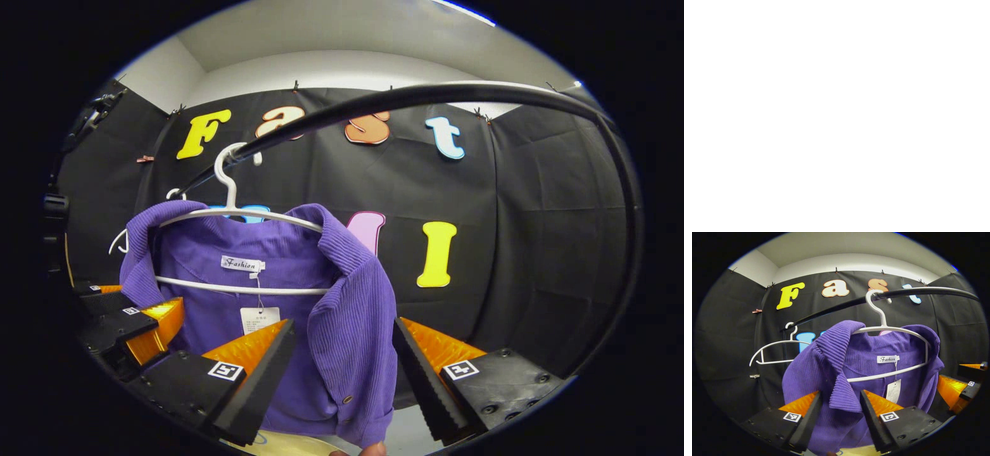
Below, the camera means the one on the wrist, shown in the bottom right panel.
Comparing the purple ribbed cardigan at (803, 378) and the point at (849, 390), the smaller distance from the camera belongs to the point at (849, 390).
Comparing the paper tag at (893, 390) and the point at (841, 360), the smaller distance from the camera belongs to the point at (841, 360).
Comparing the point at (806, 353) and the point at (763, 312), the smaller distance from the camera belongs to the point at (806, 353).
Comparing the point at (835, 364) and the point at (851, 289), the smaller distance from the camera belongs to the point at (835, 364).
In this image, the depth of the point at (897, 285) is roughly 700 millimeters.
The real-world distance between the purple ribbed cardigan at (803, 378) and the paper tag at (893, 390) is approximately 190 millimeters.
